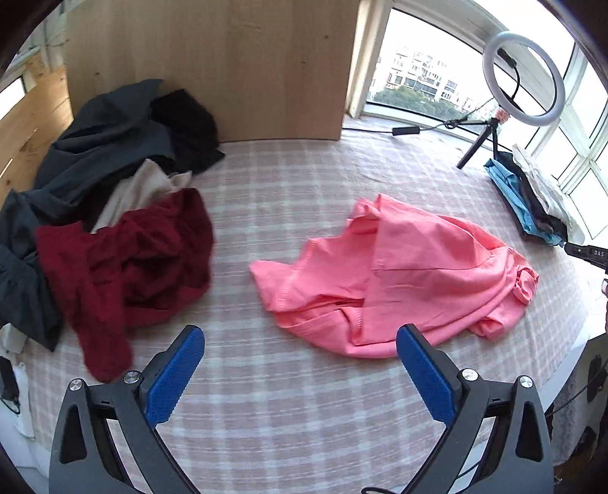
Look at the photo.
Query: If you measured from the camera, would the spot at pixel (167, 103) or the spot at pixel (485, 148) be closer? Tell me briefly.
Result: The spot at pixel (167, 103) is the nearer one.
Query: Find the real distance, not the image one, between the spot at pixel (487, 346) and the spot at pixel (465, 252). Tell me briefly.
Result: roughly 15.4 cm
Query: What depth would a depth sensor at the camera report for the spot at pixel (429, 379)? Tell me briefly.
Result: I'd say 7.2 cm.
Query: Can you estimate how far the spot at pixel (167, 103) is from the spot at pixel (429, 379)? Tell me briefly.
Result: About 47.6 cm, straight-line.
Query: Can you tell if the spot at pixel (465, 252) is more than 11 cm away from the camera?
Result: yes
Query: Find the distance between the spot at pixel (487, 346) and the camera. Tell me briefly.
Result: 25.0 cm or so.
